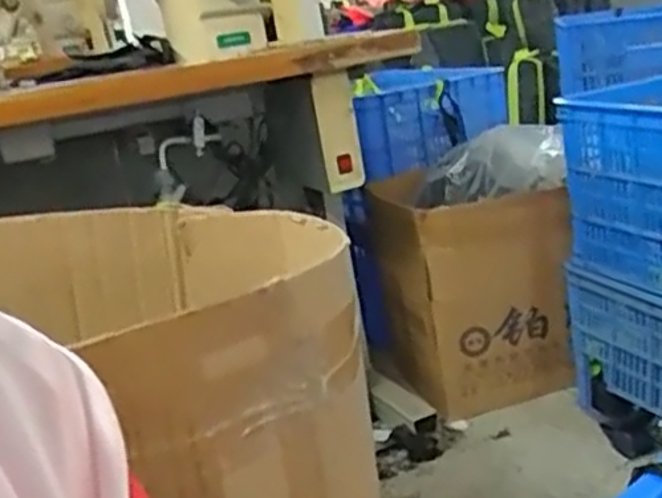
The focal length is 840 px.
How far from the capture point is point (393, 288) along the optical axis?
1651mm

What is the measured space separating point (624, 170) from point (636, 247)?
0.129 meters

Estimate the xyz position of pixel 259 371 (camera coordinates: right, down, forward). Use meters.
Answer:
(-0.044, 0.077, 0.537)

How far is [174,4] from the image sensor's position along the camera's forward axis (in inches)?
53.51

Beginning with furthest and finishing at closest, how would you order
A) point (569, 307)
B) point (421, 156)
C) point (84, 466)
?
point (421, 156) > point (569, 307) > point (84, 466)

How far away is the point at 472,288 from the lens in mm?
1556

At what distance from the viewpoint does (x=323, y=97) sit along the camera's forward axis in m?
1.355

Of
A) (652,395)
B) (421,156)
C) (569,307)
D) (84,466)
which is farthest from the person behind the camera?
(421,156)

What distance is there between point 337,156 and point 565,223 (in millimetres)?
450

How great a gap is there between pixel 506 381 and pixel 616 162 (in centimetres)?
54.0

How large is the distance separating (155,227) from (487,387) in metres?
0.855

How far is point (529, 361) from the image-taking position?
5.340 feet

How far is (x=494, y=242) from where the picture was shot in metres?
1.551

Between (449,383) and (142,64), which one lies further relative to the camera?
(449,383)

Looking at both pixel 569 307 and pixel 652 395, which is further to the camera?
pixel 569 307

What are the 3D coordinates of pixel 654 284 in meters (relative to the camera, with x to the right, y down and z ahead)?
(0.518, 0.057, 1.305)

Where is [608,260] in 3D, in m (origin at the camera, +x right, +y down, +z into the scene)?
(0.471, 0.020, 1.394)

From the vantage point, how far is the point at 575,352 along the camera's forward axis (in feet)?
5.070

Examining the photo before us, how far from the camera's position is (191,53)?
136.5 centimetres

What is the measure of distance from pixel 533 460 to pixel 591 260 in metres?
0.363

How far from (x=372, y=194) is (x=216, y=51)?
458 mm

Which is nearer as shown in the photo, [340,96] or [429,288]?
[340,96]

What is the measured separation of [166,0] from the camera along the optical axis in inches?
53.63
